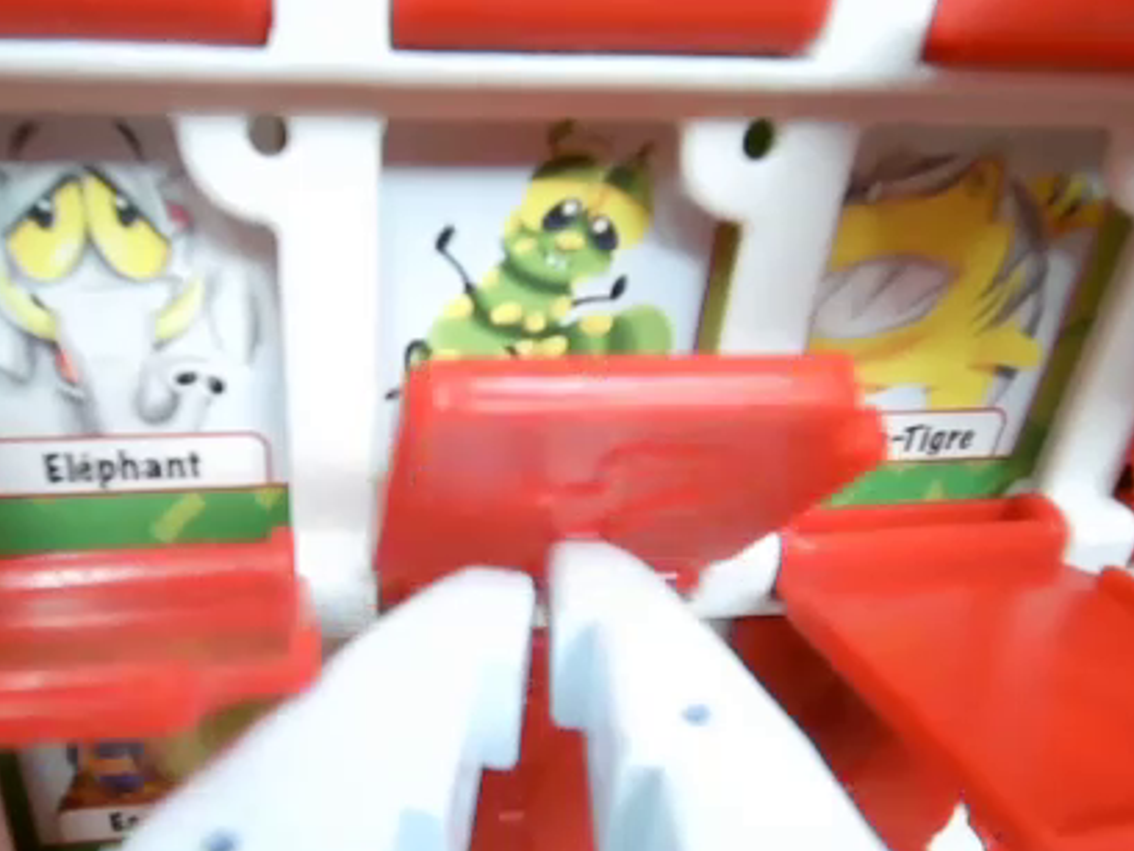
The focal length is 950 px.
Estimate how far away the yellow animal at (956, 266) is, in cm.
7.4
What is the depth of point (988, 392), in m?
0.082
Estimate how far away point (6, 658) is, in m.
0.065
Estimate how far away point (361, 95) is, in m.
0.057
